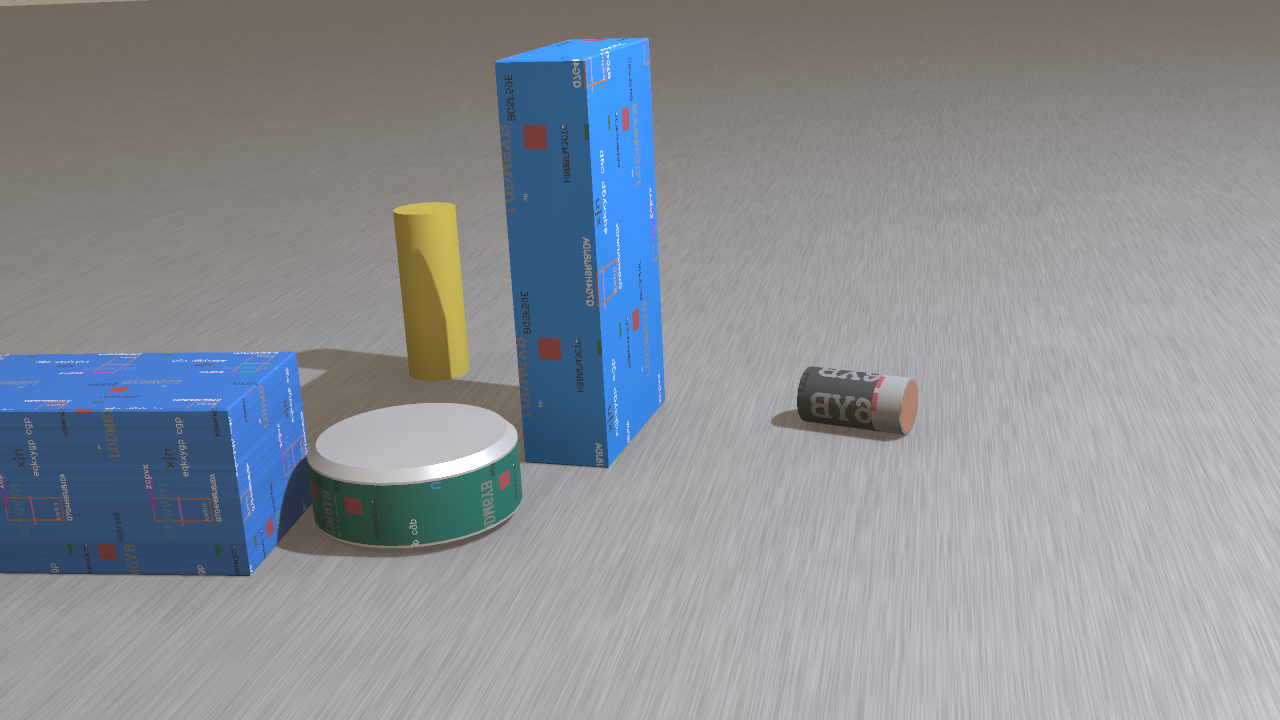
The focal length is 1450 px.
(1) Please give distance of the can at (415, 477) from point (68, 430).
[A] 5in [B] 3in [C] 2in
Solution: A
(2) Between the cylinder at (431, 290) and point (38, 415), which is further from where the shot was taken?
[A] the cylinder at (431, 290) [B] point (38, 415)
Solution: A
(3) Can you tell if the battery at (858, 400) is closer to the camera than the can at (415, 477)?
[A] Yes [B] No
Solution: B
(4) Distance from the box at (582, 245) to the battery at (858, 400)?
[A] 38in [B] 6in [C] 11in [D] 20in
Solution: B
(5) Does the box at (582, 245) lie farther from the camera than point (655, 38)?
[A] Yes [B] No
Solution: B
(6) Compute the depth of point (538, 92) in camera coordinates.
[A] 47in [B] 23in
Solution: B
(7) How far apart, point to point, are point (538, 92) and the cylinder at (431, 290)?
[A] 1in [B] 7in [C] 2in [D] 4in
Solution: B
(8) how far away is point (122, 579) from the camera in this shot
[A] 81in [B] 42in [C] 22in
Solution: C
